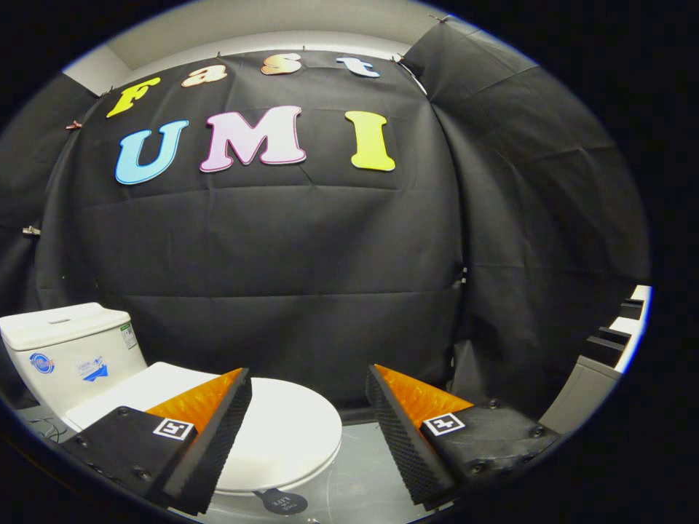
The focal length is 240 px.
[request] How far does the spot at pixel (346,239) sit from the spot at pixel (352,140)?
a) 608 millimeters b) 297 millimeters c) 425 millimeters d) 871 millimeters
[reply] c) 425 millimeters
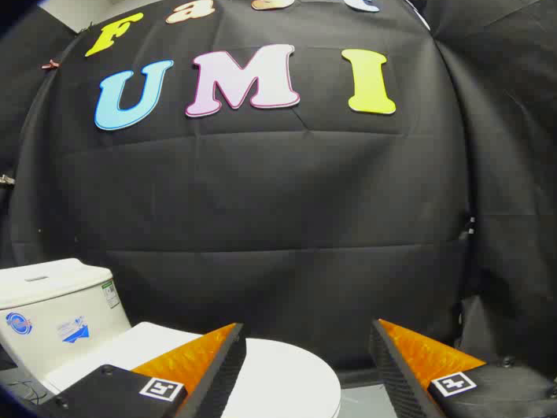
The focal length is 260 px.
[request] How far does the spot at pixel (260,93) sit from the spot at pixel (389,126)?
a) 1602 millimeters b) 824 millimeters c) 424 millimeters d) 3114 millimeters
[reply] c) 424 millimeters
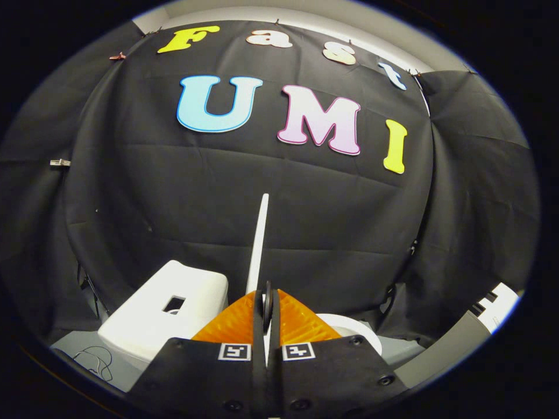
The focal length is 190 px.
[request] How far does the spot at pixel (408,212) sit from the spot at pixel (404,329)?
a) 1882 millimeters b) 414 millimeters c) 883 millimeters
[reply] c) 883 millimeters
